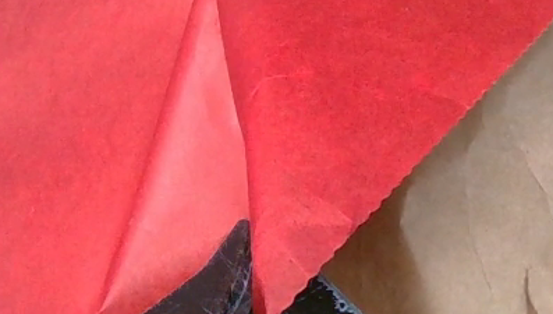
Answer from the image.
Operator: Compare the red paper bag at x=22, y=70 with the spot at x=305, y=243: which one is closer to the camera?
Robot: Going with the spot at x=305, y=243.
